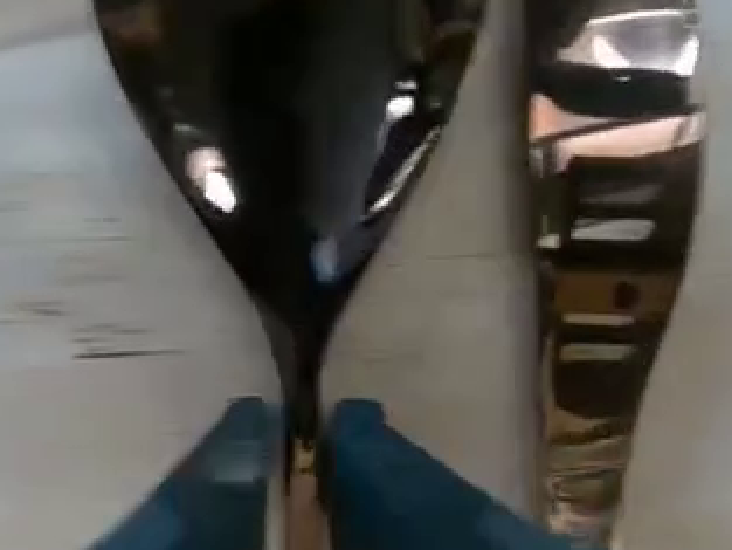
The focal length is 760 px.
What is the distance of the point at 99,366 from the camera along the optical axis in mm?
99

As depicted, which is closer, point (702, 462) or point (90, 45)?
point (90, 45)

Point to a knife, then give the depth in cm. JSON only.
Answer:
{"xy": [611, 277], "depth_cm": 9.6}

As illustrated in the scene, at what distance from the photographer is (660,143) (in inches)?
3.67

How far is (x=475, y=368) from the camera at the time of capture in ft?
0.34

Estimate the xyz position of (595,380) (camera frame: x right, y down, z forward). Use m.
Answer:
(0.028, 0.013, 0.101)

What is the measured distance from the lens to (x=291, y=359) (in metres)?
0.09

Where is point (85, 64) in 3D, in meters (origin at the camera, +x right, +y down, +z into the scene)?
(-0.033, -0.025, 0.086)

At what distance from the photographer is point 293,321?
0.09m

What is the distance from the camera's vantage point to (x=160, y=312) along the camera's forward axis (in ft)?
0.32

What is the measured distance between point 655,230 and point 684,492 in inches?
1.57

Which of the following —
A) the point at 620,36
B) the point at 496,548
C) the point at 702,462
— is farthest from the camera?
the point at 702,462

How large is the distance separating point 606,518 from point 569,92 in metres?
0.06

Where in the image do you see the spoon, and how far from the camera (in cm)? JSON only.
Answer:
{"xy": [286, 92], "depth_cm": 7.9}

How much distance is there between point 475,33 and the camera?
0.08 metres

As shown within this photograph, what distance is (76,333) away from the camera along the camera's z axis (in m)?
0.10

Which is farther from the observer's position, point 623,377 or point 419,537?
point 623,377
